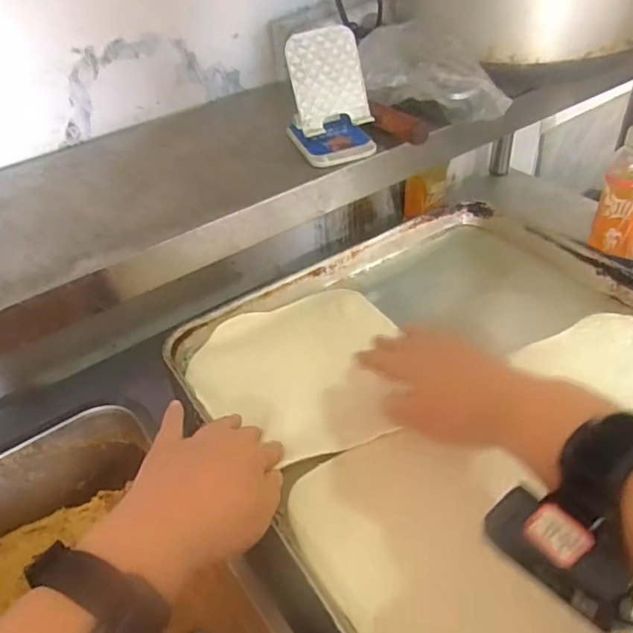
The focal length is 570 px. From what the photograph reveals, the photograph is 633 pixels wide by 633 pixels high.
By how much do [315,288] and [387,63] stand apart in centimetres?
26.5

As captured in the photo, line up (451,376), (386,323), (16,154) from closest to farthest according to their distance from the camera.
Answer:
(451,376) < (386,323) < (16,154)

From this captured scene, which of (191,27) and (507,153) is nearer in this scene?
(191,27)

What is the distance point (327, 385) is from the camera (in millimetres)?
485

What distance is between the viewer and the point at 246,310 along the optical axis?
55.2 centimetres

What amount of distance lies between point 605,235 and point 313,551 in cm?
67.8

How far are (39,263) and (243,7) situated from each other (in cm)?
45.7

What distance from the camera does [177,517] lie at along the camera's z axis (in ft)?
0.99

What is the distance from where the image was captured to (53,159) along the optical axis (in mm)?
655

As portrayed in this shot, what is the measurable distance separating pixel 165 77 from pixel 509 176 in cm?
71.6

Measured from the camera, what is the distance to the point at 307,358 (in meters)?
0.51

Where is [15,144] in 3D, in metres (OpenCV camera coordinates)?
(-0.348, -0.198, 0.654)

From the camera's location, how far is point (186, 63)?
2.347ft

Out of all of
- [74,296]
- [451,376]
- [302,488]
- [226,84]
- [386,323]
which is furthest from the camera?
[226,84]

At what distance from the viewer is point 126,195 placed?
558 mm

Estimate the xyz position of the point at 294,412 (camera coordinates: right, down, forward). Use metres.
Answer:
(-0.018, 0.079, 0.466)

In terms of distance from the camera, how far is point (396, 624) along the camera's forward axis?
1.099 feet

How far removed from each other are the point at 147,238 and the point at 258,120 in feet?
0.85

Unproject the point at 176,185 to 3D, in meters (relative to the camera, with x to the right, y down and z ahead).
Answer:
(-0.141, -0.132, 0.570)

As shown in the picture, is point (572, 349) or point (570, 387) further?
point (572, 349)

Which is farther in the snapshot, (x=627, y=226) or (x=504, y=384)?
(x=627, y=226)

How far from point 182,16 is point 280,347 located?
455mm

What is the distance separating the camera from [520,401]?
0.33m
